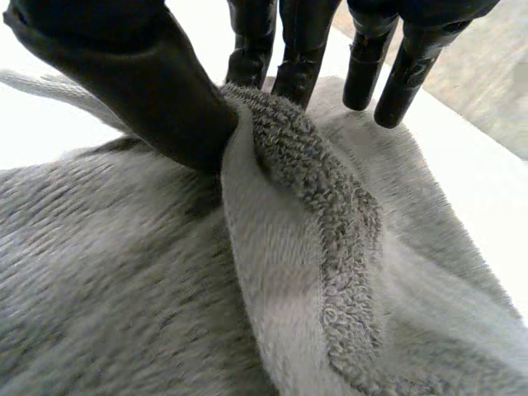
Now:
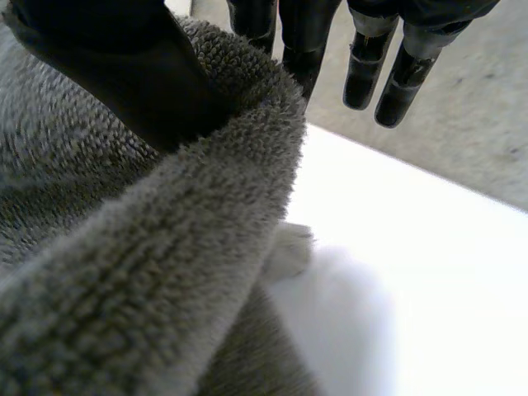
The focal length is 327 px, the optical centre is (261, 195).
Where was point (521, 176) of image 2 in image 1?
out of view
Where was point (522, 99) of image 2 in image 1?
out of view
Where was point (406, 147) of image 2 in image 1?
[503, 127]
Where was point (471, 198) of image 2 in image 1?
out of view
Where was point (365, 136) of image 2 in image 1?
[462, 106]
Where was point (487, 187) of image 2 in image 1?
out of view
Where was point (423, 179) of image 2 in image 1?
[512, 164]
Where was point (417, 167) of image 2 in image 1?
[508, 150]
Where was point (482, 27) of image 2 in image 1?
out of view
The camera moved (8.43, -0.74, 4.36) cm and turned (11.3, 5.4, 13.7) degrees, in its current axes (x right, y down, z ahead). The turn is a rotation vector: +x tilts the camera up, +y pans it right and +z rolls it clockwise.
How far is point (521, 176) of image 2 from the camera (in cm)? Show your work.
Same point in image 1: out of view, so can't triangulate
Estimated depth ≈ 48.7 cm
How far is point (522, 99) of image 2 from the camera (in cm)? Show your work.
Same point in image 1: out of view, so can't triangulate
Estimated depth ≈ 46.9 cm
